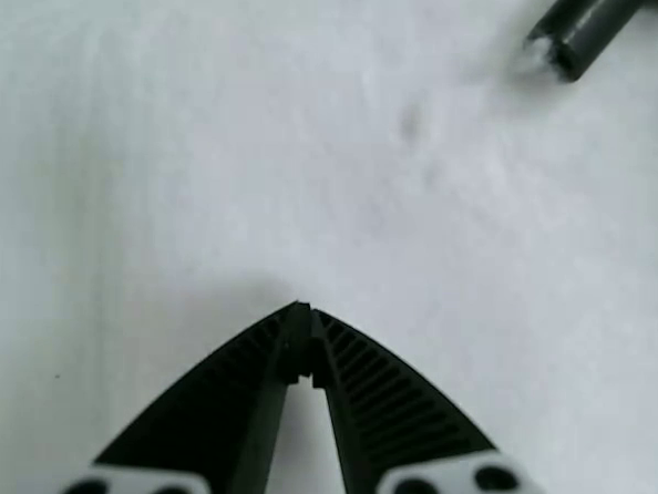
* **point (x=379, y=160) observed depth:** 15 centimeters
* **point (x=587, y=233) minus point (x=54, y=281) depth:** -2 centimeters
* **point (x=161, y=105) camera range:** 16 centimeters
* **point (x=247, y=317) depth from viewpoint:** 15 centimeters
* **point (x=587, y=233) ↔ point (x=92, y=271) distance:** 14 centimeters
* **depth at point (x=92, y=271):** 15 centimeters
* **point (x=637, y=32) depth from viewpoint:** 14 centimeters
